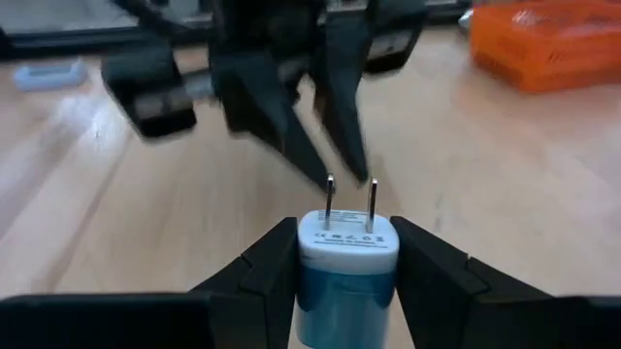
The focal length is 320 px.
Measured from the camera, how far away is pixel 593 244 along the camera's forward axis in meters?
0.17

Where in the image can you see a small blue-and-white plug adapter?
(346, 262)

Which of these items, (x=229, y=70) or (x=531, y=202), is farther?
(x=531, y=202)

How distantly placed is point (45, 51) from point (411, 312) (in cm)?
54.9

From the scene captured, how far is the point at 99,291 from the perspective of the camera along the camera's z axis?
0.502ft

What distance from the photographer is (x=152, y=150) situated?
0.25 metres

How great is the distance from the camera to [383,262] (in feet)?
0.28

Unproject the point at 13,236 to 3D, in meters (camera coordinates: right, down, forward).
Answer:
(-0.175, 0.035, 0.182)

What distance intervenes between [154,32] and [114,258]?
0.38 metres

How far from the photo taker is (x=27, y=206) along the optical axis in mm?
200

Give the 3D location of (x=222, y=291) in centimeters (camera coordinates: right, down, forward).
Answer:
(-1.7, 2.2, 5.9)

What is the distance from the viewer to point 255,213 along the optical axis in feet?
0.63

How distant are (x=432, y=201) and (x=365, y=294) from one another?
12.7 cm

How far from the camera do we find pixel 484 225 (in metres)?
0.18

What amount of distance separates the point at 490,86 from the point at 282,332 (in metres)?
0.33

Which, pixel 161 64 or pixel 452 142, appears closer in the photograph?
pixel 161 64

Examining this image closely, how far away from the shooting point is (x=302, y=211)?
19.1 cm
